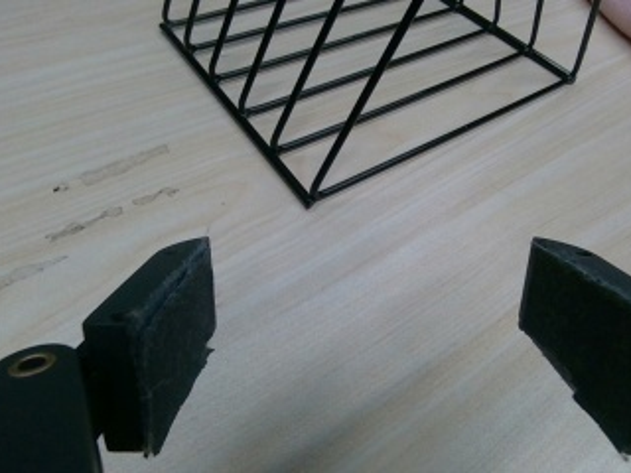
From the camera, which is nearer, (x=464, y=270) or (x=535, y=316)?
(x=535, y=316)

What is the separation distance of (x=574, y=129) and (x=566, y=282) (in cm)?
18.8

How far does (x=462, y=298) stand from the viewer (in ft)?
0.54

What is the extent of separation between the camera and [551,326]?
0.279ft

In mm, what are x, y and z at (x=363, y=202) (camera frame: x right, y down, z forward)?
(22, -15, 190)

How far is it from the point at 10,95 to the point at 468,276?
0.23 meters

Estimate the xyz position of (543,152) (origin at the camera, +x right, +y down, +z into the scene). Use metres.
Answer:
(0.118, -0.043, 0.216)

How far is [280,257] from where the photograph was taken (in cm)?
17.1

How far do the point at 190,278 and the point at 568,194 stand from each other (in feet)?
0.62

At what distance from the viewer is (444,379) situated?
0.15 meters

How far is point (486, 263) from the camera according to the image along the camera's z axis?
6.87 inches

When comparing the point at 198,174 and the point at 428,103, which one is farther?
the point at 428,103

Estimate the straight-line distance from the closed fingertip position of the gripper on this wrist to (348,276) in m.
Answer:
0.06

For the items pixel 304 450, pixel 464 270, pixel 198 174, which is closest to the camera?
pixel 304 450

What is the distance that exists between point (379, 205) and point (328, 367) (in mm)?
76

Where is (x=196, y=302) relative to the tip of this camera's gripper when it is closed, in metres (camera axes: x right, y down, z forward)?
(-0.037, 0.005, -0.028)

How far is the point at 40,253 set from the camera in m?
0.17

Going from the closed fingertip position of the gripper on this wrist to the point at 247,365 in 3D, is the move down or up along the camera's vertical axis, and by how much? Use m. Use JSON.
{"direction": "down", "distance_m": 0.036}

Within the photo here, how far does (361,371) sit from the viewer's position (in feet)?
0.48

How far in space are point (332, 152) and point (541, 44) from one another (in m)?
0.20

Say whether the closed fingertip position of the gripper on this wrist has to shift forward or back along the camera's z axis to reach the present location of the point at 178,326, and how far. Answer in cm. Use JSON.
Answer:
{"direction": "back", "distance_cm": 3.6}

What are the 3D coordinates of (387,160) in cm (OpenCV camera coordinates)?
(3.5, -3.6, 20.4)

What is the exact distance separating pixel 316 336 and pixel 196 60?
0.561 ft

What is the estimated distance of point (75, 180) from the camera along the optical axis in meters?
0.19

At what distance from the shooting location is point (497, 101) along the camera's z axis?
238 mm

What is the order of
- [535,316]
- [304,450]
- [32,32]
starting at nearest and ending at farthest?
[535,316]
[304,450]
[32,32]

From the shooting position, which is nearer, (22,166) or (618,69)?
(22,166)
